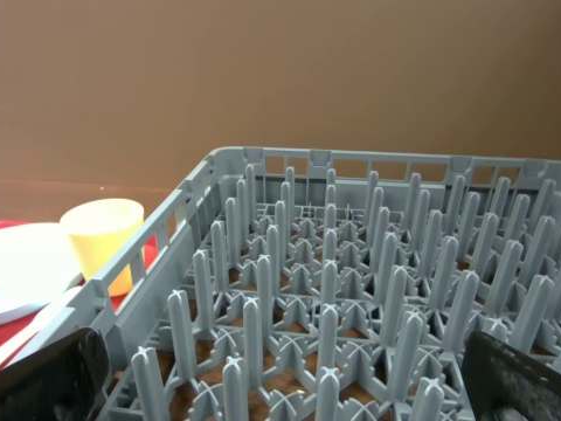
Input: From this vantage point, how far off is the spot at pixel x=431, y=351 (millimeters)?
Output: Approximately 319 millimeters.
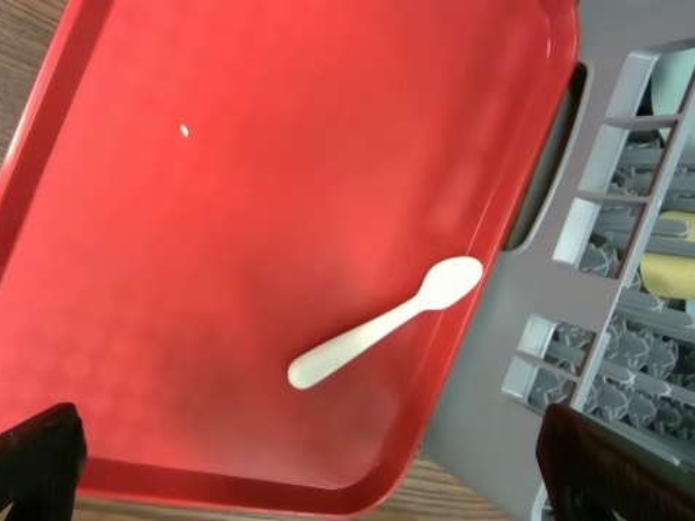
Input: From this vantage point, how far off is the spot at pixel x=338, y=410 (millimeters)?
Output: Approximately 322 millimeters.
